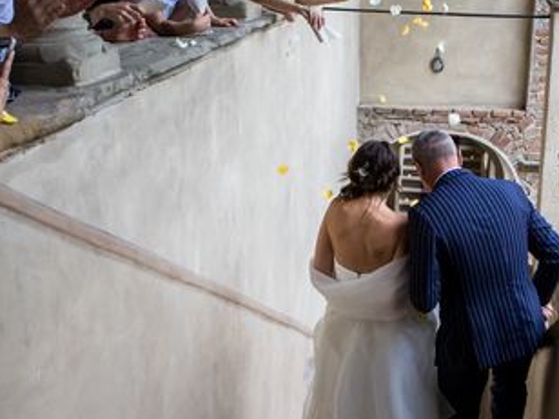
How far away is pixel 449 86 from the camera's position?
44.0ft

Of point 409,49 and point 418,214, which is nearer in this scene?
point 418,214

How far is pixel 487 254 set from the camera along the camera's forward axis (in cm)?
415

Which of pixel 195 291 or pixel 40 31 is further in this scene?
pixel 195 291

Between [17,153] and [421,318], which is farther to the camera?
[421,318]

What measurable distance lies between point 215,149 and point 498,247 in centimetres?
154

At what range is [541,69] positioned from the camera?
12.9 meters

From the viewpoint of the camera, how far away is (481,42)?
13.0 metres

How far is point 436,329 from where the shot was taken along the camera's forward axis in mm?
4955

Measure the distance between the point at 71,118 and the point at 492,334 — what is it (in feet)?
6.76

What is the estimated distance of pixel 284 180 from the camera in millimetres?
7390

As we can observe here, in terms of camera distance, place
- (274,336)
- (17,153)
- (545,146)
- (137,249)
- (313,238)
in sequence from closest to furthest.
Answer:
(17,153) → (137,249) → (274,336) → (313,238) → (545,146)

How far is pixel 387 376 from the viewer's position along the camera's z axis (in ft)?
15.4

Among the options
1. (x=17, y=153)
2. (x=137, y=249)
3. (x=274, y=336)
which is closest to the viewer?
(x=17, y=153)

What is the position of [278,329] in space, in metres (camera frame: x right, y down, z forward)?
(-0.01, 0.81, 6.80)

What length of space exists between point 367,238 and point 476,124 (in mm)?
9222

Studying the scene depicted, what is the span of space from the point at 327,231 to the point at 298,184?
3464 millimetres

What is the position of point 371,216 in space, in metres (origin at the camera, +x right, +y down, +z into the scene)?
(0.42, 0.03, 4.59)

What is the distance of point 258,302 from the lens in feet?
20.5

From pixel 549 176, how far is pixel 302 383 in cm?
565

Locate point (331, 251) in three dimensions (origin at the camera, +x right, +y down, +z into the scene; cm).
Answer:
(25, 20, 489)

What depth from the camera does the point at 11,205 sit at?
2.66 meters

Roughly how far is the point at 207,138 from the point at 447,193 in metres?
1.24
